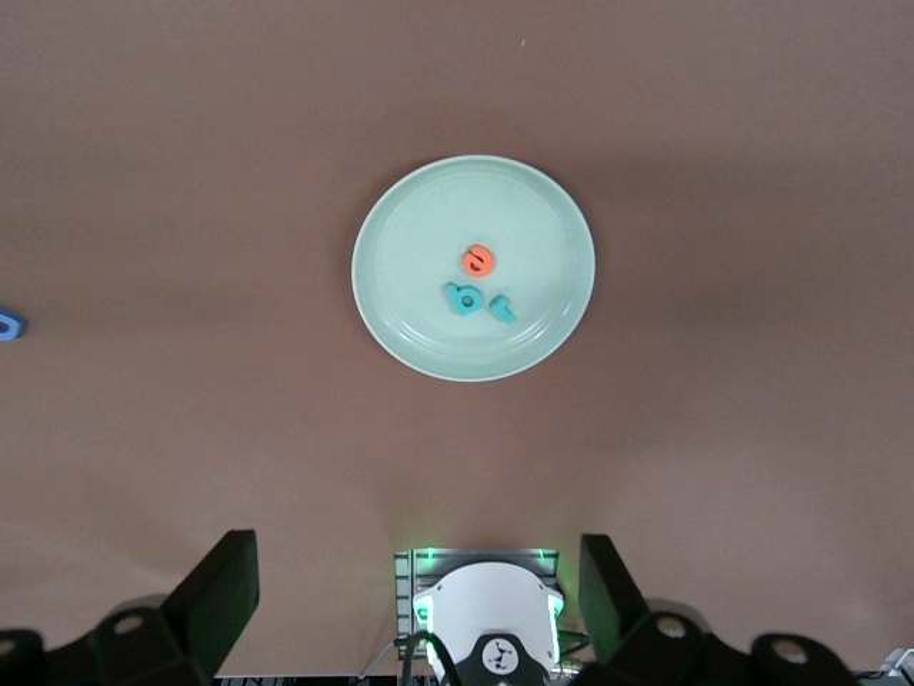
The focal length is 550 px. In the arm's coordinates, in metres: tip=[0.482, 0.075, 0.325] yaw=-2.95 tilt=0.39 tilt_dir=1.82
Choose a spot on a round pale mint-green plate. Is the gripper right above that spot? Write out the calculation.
Round pale mint-green plate: at (459, 203)
Where the gripper would land: (432, 226)
Gap right in the picture ≈ 0.022 m
Gap up in the picture ≈ 0.019 m
Picture right, in the arm's axes = (cos(yaw), sin(yaw)) = (cos(-2.95), sin(-2.95)) = (-0.982, -0.190)
Picture up, in the arm's axes = (-sin(yaw), cos(yaw)) = (0.190, -0.982)
Move = gap right * picture right + gap up * picture up = 0.022 * (-0.982, -0.190) + 0.019 * (0.190, -0.982) = (-0.018, -0.023) m
Goal = tip + move = (0.482, 0.075) + (-0.018, -0.023) = (0.464, 0.052) m
Length of the move = sqrt((-0.018)^2 + (-0.023)^2) = 0.029 m
Lined up (within 0.02 m)? 0.029 >= 0.02, so no
